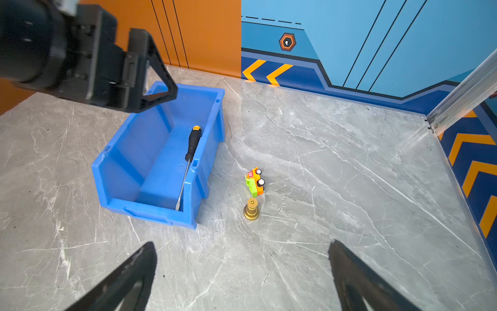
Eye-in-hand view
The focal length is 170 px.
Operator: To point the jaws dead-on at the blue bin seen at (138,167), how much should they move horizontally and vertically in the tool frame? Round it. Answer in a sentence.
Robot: To center the blue bin seen at (138,167) on the tool axis, the gripper moves 0.20 m left and 0.09 m down.
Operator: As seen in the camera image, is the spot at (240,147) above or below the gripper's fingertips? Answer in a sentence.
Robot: In the camera image, the spot at (240,147) is above the gripper's fingertips.
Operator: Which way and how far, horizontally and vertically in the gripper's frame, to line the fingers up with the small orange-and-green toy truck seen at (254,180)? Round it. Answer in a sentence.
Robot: You'd move 0.03 m right and 0.11 m down.
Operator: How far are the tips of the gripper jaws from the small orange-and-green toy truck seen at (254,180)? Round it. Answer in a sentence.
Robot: That's about 0.25 m.
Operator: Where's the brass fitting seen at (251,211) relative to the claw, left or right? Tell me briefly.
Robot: My answer: right.
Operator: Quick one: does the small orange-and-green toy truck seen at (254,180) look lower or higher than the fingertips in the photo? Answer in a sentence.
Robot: The small orange-and-green toy truck seen at (254,180) is higher in the photo.
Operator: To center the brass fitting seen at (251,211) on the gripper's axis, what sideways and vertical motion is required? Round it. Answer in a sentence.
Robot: It's 0.02 m right and 0.14 m down in the gripper's frame.
